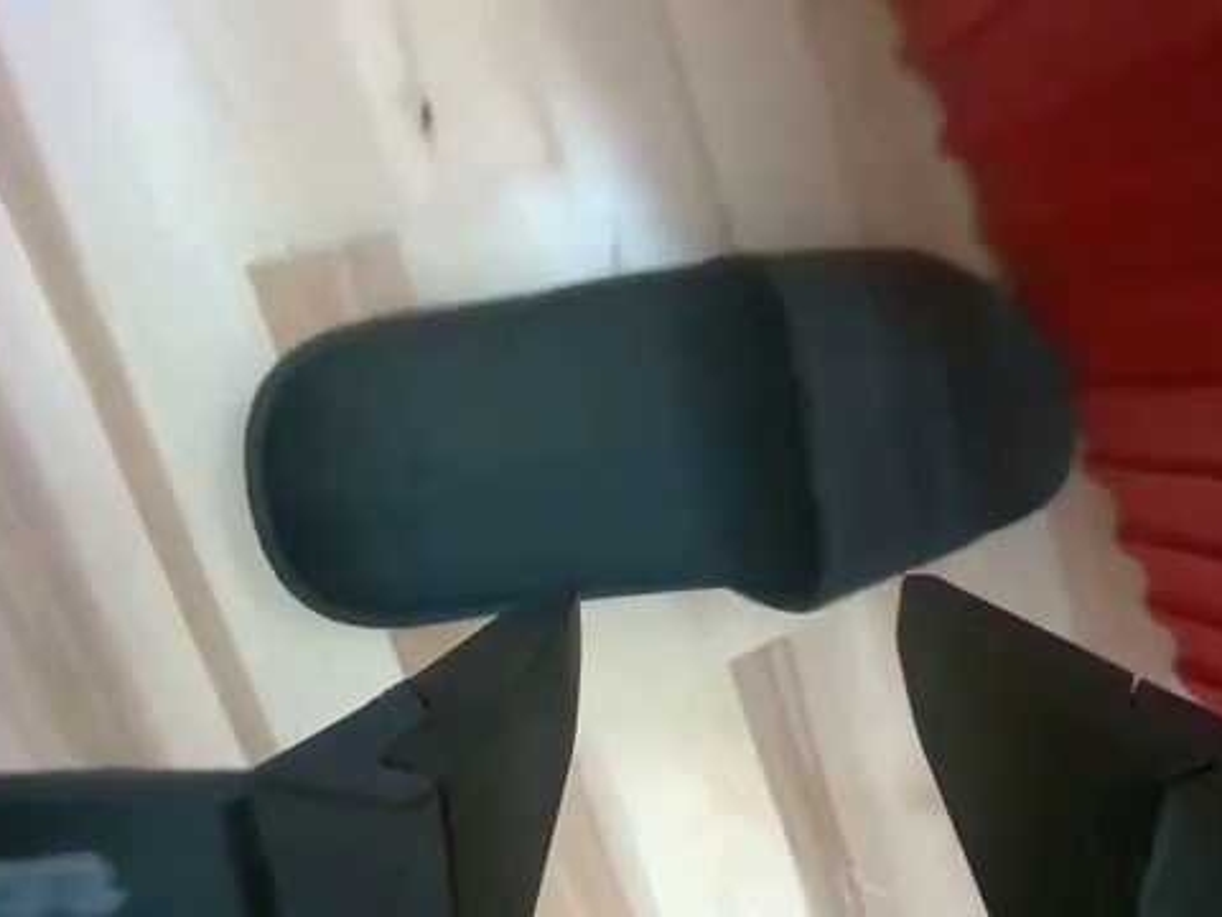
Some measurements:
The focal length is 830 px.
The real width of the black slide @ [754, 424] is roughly 7.5 centimetres.
